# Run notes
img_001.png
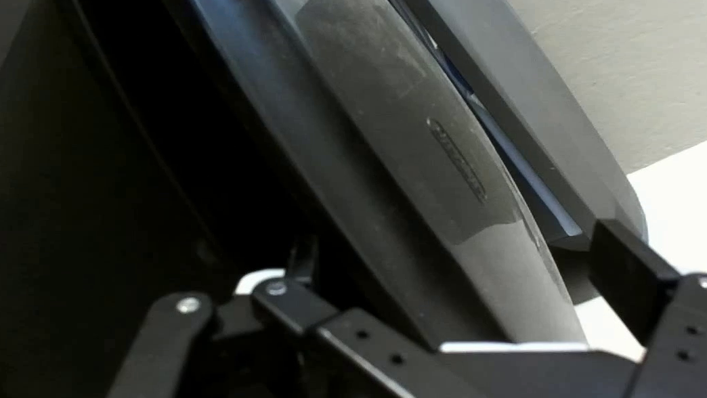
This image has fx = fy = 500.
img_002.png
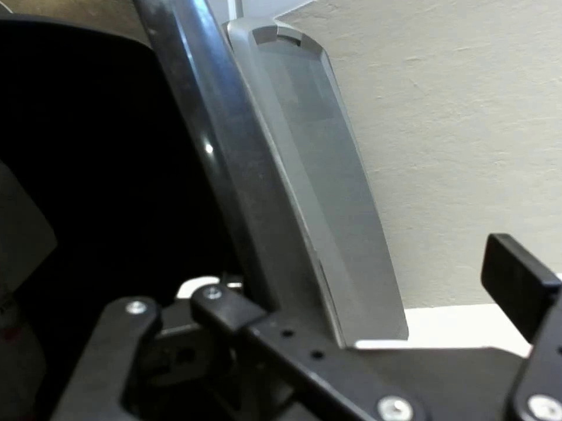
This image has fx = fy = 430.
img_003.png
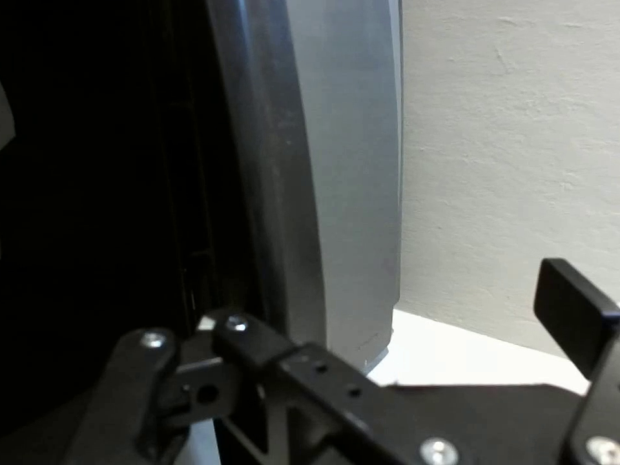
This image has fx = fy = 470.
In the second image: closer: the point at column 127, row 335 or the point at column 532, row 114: The point at column 127, row 335
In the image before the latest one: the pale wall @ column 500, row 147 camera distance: 60.0 centimetres
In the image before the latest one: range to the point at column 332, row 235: 47.8 centimetres
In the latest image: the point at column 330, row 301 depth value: 48.1 centimetres
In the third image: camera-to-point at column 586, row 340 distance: 13.0 centimetres
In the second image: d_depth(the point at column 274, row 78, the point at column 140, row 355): 37.7 centimetres
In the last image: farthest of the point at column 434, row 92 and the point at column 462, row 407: The point at column 434, row 92
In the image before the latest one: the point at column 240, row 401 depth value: 10.1 centimetres
